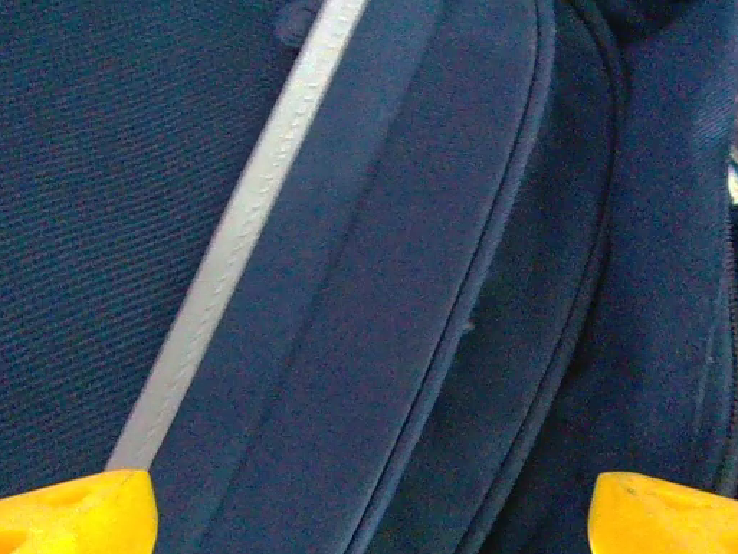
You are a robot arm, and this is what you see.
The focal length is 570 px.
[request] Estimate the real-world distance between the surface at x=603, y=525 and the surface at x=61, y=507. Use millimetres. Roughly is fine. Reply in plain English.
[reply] The straight-line distance between the surface at x=603, y=525 and the surface at x=61, y=507 is 79mm.
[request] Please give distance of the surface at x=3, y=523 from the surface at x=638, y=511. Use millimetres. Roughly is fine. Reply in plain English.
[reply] The distance separating the surface at x=3, y=523 and the surface at x=638, y=511 is roughly 83mm.
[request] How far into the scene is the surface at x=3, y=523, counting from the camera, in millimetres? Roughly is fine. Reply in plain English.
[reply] Looking through the camera, the surface at x=3, y=523 is about 71mm away.
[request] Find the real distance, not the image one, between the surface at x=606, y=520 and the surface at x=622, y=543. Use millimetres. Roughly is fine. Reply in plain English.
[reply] Between the surface at x=606, y=520 and the surface at x=622, y=543, the distance is 6mm.
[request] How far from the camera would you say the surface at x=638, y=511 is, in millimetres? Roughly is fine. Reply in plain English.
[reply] From the viewpoint of this photo, the surface at x=638, y=511 is 74mm away.
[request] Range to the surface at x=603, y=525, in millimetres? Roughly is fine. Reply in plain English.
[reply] In camera coordinates, the surface at x=603, y=525 has a depth of 86mm.
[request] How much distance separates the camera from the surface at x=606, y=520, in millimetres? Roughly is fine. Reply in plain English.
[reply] The surface at x=606, y=520 is at a depth of 84mm.
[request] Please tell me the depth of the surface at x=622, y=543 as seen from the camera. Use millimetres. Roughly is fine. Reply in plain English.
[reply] Looking through the camera, the surface at x=622, y=543 is about 79mm away.
